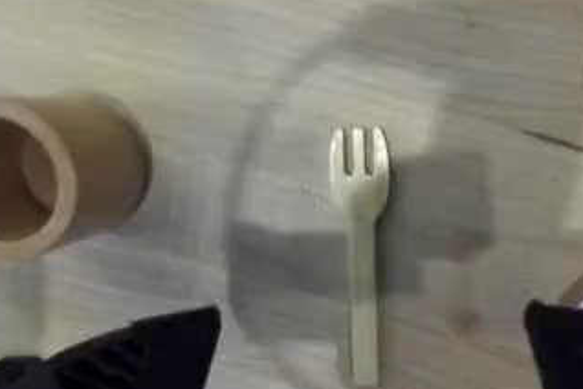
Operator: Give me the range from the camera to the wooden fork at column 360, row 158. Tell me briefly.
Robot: Depth: 0.281 meters.
